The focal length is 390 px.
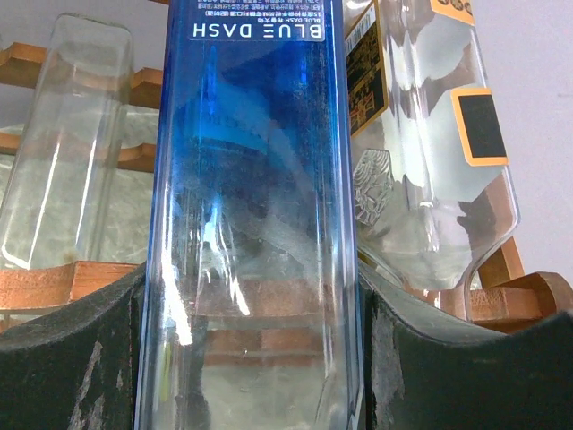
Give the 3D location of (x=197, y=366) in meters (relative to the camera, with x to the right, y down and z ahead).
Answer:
(-0.023, 0.039, 0.098)

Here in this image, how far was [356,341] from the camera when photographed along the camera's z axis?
0.343 ft

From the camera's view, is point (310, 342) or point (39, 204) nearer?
point (310, 342)

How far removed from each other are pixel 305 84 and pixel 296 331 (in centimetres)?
7.5

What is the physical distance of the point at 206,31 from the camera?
125mm

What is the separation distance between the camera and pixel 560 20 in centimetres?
37.9

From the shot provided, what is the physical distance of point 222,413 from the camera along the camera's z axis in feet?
0.317

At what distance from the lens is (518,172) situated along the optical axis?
460 millimetres

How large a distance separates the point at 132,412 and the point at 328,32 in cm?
12.7

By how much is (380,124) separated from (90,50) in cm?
21.7

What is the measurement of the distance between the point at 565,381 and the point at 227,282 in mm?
78

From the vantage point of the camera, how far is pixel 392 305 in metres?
0.092

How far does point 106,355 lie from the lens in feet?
0.276

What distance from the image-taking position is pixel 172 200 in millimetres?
110

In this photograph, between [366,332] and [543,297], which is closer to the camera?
[366,332]

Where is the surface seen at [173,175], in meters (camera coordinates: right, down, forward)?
(-0.033, -0.012, 0.112)

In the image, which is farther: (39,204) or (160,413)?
(39,204)

